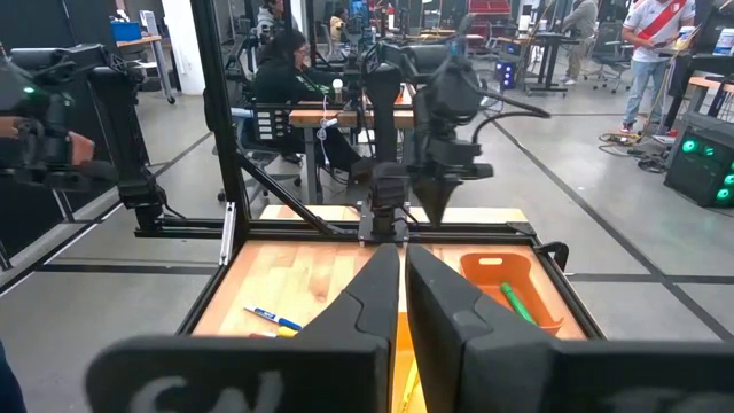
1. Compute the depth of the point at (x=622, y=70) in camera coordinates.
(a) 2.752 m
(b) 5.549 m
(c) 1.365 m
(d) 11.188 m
b
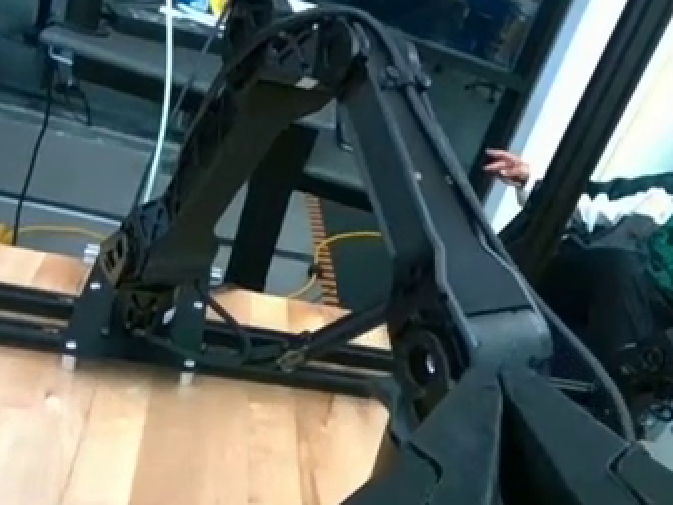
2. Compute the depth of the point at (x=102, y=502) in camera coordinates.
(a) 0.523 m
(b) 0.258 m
a
